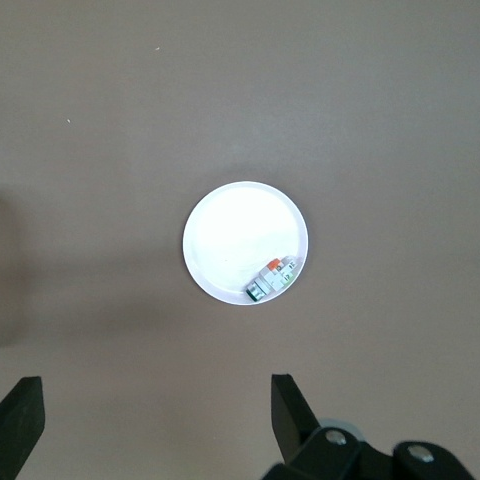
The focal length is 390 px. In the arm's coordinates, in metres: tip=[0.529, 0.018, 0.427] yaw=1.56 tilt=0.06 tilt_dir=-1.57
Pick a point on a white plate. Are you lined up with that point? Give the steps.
White plate: pixel (244, 225)
Going straight down, the gripper lands at: (190, 248)
Error right in the image ~ 0.081 m
Error up in the image ~ 0.034 m
Image right, in the arm's axes = (cos(yaw), sin(yaw)) = (cos(1.56), sin(1.56)) = (0.011, 1.000)
Image up, in the arm's axes = (-sin(yaw), cos(yaw)) = (-1.000, 0.011)
Move = error right * image right + error up * image up = 0.081 * (0.011, 1.000) + 0.034 * (-1.000, 0.011) = (-0.033, 0.081) m
New position = tip + move = (0.529, 0.018) + (-0.033, 0.081) = (0.496, 0.099) m
Distance to move = sqrt((-0.033)**2 + 0.081**2) = 0.087 m
Lined up (within 0.02 m)? 0.087 >= 0.02, so no
